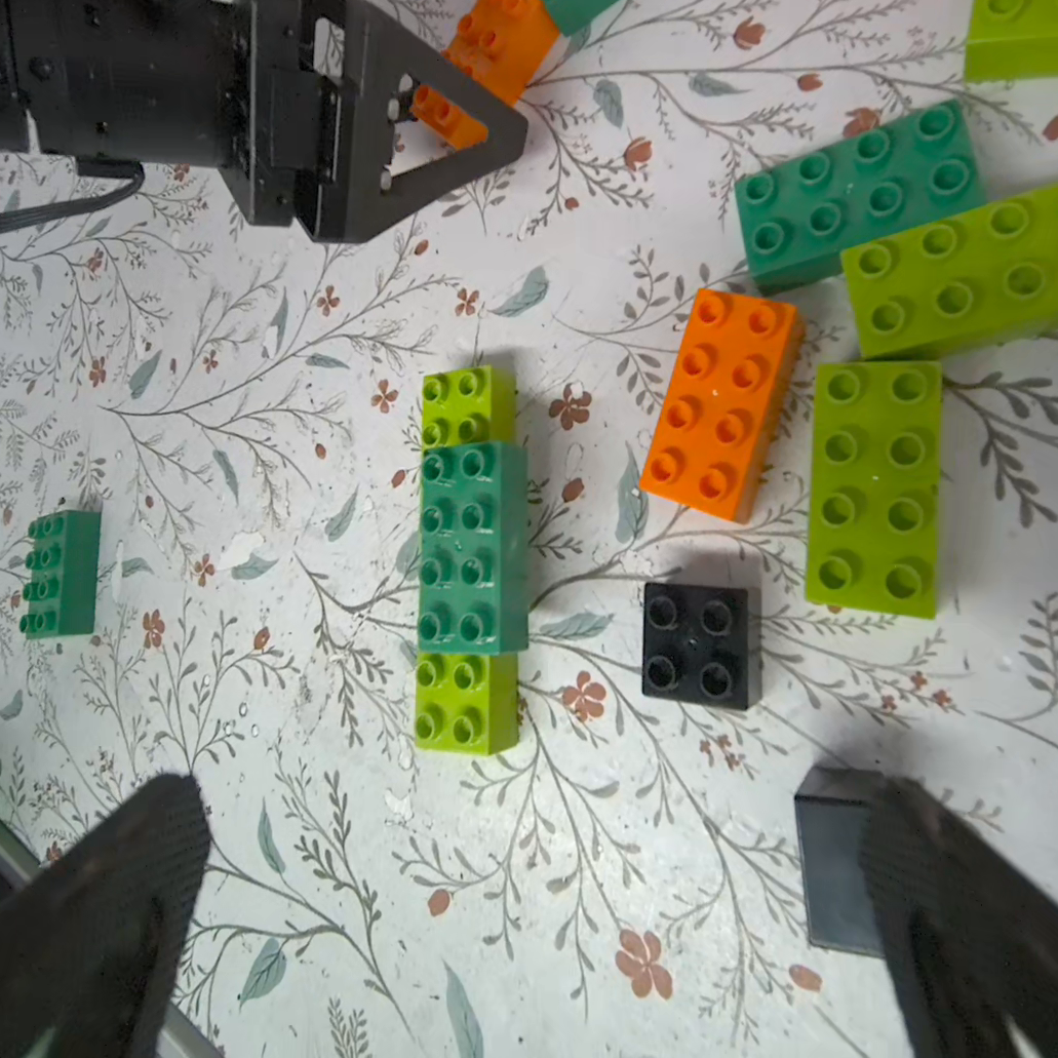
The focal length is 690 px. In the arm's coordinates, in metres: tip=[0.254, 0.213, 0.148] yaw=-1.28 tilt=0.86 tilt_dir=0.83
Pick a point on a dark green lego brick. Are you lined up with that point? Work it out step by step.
Dark green lego brick: pixel (867, 188)
Where the gripper would land if it went straight down: (768, 714)
Gap right in the picture ≈ 0.043 m
Gap up in the picture ≈ 0.141 m
Picture right, in the arm's axes = (cos(yaw), sin(yaw)) = (cos(-1.28), sin(-1.28)) = (0.287, -0.958)
Picture up, in the arm's axes = (-sin(yaw), cos(yaw)) = (0.958, 0.287)
Move = gap right × picture right + gap up × picture up = 0.043 × (0.287, -0.958) + 0.141 × (0.958, 0.287) = (0.147, -0.001) m
Goal = tip + move = (0.254, 0.213) + (0.147, -0.001) = (0.401, 0.212) m
Length of the move = √(0.147² + (-0.001)²) = 0.147 m
Lined up (within 0.02 m)? 0.147 ≥ 0.02, so no
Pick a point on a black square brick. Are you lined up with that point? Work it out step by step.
Black square brick: pixel (697, 666)
Where the gripper would land if it went straight down: (768, 714)
Gap right in the picture ≈ -0.015 m
Gap up in the picture ≈ 0.014 m
Picture right, in the arm's axes = (cos(yaw), sin(yaw)) = (cos(-1.28), sin(-1.28)) = (0.287, -0.958)
Picture up, in the arm's axes = (-sin(yaw), cos(yaw)) = (0.958, 0.287)
Move = gap right × picture right + gap up × picture up = -0.015 × (0.287, -0.958) + 0.014 × (0.958, 0.287) = (0.009, 0.018) m
Goal = tip + move = (0.254, 0.213) + (0.009, 0.018) = (0.263, 0.231) m
Length of the move = √(0.009² + 0.018²) = 0.02012 m
Lined up (within 0.02 m)? 0.02012 ≥ 0.02, so no
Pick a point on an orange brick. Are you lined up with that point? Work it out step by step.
Orange brick: pixel (744, 332)
Where the gripper would land if it went straight down: (768, 714)
Gap right in the picture ≈ 0.006 m, after correcting for the viewing angle (in raw pixels, the point is left of the landing spot)
Gap up in the picture ≈ 0.106 m
Picture right, in the arm's axes = (cos(yaw), sin(yaw)) = (cos(-1.28), sin(-1.28)) = (0.287, -0.958)
Picture up, in the arm's axes = (-sin(yaw), cos(yaw)) = (0.958, 0.287)
Move = gap right × picture right + gap up × picture up = 0.006 × (0.287, -0.958) + 0.106 × (0.958, 0.287) = (0.103, 0.025) m
Goal = tip + move = (0.254, 0.213) + (0.103, 0.025) = (0.357, 0.238) m
Length of the move = √(0.103² + 0.025²) = 0.106 m
Lined up (within 0.02 m)? 0.106 ≥ 0.02, so no
